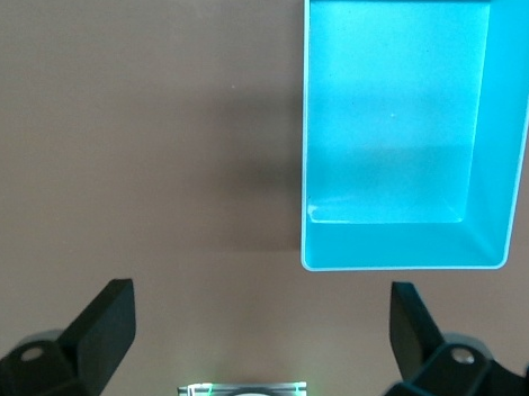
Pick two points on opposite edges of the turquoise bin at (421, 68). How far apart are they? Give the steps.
True span ≈ 25.7 cm
Opposite edges: (303, 123), (527, 126)
Span in pixels = √((527 − 303)² + (126 − 123)²) = 224 px
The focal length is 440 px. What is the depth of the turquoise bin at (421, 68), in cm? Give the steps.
Distance from the camera = focal length × true span / span in pixels = 440 × 25.7 / 224 = 50.5 cm
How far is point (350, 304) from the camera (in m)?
0.63
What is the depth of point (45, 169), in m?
0.56
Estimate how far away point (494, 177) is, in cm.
51.8
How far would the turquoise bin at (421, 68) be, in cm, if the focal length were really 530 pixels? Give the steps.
Distance from the camera = focal length × true span / span in pixels = 530 × 25.7 / 224 = 60.8 cm
